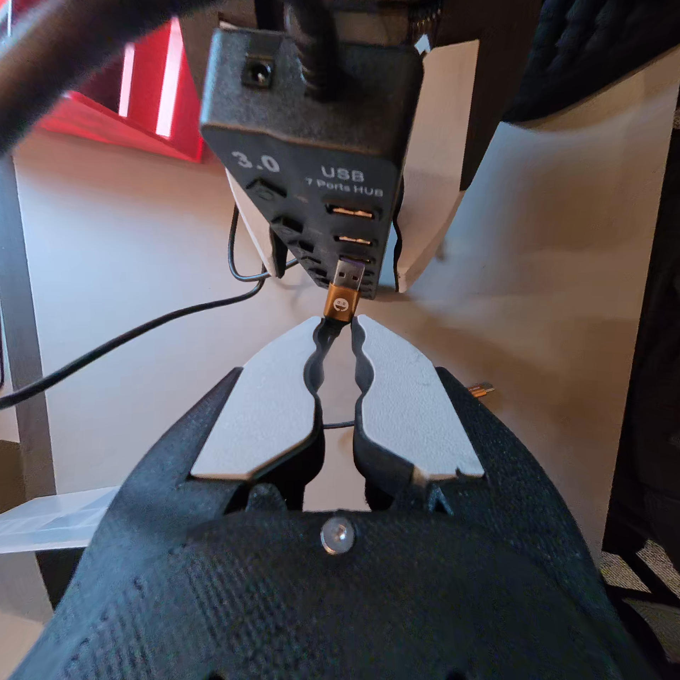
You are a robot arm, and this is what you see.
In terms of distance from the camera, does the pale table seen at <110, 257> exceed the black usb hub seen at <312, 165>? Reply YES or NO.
YES

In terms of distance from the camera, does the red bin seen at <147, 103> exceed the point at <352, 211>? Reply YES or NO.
YES

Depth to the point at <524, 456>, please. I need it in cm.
6.8 centimetres

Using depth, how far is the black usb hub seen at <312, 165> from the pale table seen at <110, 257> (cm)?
31.7 centimetres

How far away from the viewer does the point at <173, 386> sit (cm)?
29.0 centimetres

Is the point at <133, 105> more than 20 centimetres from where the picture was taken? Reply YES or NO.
YES

